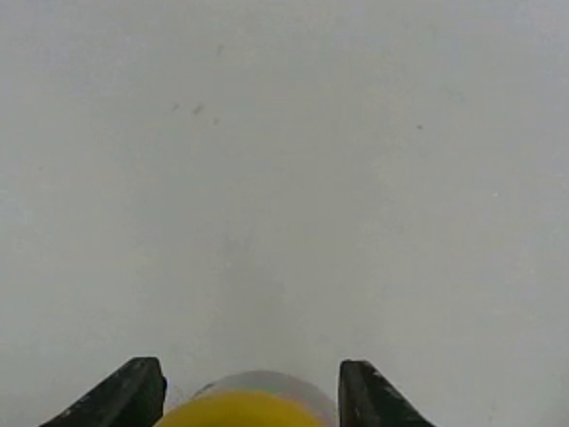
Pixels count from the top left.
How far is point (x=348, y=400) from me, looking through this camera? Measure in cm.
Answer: roughly 12.4cm
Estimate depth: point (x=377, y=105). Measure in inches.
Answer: roughly 14.2in
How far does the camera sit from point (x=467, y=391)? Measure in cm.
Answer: roughly 30.3cm
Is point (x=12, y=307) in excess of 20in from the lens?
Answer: no
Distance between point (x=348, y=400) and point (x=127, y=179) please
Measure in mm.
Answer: roughly 241mm
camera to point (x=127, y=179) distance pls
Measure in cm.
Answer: roughly 34.6cm
